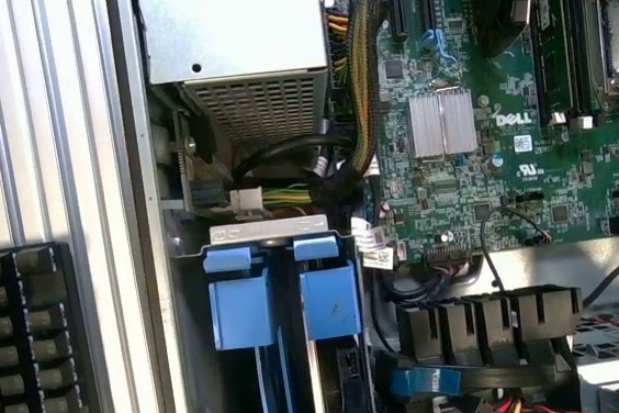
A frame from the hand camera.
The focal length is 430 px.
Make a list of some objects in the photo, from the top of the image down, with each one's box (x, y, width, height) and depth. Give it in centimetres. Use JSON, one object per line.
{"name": "black memory slot", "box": [530, 2, 19, 123], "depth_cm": 30.6}
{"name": "silver heat sink", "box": [408, 88, 71, 71], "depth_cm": 29.6}

